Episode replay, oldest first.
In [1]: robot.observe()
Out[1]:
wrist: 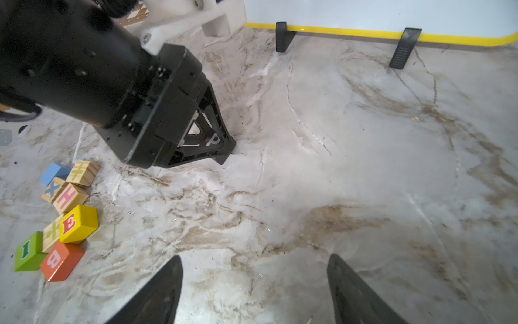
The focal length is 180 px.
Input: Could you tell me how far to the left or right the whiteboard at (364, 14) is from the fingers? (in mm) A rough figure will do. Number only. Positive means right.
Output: 110
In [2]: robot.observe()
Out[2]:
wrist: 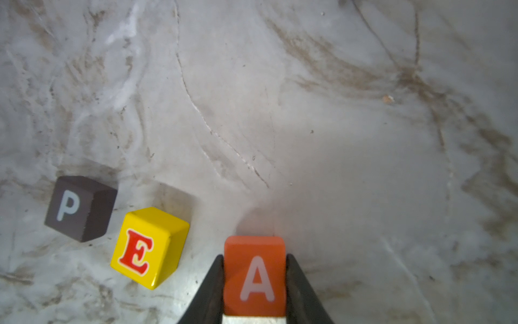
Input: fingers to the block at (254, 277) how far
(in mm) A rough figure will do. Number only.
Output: 11
